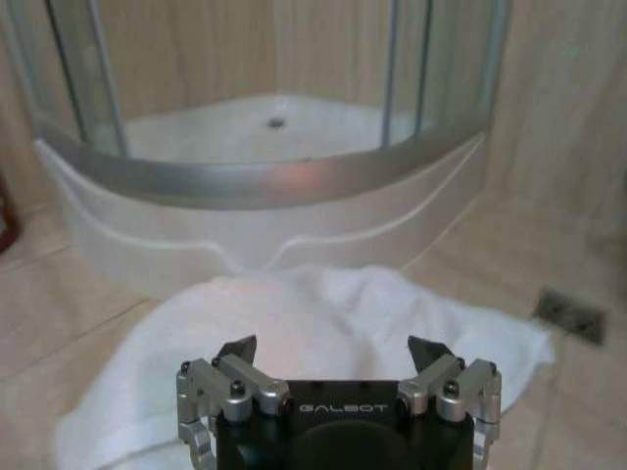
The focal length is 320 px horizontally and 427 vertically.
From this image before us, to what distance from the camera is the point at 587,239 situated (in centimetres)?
71.7

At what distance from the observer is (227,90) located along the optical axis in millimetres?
1211

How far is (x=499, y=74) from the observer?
2.707ft

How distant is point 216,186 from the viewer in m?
0.523

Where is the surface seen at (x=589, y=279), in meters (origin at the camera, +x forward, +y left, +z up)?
(0.612, -0.519, -0.055)

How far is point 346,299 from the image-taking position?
49.3 cm

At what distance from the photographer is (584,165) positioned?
0.758 meters

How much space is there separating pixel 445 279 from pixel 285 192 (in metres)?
0.335

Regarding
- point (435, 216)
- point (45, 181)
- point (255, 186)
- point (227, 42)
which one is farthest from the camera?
point (227, 42)

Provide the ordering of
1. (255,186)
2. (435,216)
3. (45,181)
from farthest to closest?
(45,181) > (435,216) > (255,186)

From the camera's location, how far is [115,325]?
0.550 meters

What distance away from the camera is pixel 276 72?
4.370 ft

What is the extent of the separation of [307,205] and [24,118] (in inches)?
31.24

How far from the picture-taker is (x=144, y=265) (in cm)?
57.9

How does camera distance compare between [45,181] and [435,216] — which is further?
[45,181]

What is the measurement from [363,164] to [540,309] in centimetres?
35.9

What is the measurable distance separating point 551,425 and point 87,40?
80.1 cm

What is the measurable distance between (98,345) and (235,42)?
952mm

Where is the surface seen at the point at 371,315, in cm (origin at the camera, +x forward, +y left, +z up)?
(47.3, -8.0, -8.2)

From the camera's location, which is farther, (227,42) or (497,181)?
(227,42)

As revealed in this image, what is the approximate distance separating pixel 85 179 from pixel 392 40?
60.4 centimetres

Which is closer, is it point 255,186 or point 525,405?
point 525,405

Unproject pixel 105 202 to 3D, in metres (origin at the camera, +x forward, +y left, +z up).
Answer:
(0.587, 0.391, 0.054)
